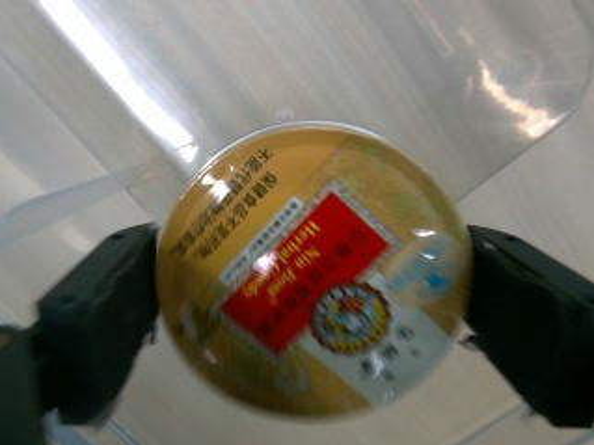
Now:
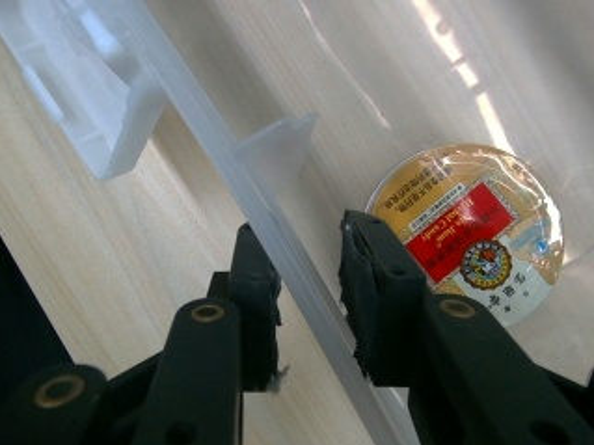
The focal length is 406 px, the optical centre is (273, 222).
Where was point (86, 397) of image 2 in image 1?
on the gripper
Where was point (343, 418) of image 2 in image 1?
hidden
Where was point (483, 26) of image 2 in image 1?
out of view
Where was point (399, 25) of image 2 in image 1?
out of view
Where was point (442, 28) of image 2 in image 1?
out of view
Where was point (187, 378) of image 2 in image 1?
on the gripper
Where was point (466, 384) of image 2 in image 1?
on the gripper
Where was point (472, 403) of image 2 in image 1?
on the gripper
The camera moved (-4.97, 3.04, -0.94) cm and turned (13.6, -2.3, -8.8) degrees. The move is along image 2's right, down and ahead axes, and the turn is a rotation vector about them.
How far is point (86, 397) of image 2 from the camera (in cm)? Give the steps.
Same point in image 1: it moves with the camera, so can't triangulate
Depth ~ 5.4 cm
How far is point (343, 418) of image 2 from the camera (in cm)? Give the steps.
Same point in image 1: hidden, so can't triangulate
Depth ~ 17.3 cm
